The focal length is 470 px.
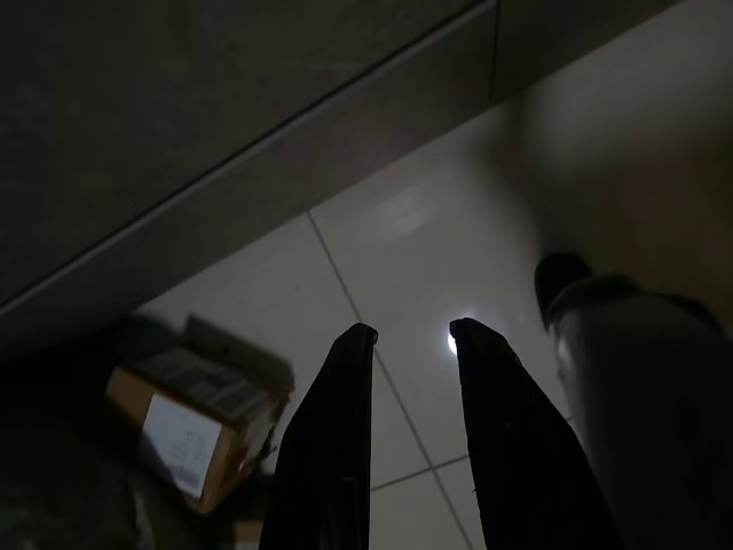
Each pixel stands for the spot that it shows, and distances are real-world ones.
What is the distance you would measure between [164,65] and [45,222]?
6.12 inches

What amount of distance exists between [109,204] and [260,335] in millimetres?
460

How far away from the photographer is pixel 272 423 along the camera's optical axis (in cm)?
71.2

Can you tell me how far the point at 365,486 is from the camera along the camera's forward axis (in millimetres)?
72

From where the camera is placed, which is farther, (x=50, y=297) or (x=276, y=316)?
(x=276, y=316)

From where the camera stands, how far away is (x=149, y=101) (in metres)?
0.229

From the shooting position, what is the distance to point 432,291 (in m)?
0.679

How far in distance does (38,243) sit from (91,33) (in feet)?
0.665

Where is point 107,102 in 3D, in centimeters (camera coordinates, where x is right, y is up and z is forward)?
(-12.2, 8.0, 21.6)

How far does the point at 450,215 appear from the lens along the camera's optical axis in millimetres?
663

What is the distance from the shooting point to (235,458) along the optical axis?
609 millimetres

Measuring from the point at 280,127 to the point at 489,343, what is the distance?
0.280 m

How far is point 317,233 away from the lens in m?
0.706

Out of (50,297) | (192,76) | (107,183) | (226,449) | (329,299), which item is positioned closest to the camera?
(192,76)

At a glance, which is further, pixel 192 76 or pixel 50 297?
pixel 50 297

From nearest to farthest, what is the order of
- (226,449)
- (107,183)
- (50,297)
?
(107,183)
(50,297)
(226,449)

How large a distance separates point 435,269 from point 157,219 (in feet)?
1.322

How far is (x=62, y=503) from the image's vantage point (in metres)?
0.470

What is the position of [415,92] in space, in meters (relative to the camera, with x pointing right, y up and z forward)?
(0.039, 0.151, 0.384)

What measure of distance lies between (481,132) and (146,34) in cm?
52.4

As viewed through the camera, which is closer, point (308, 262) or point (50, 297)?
point (50, 297)

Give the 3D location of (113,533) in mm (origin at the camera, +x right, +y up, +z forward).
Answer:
(-276, -281, 501)

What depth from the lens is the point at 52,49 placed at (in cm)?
17.4
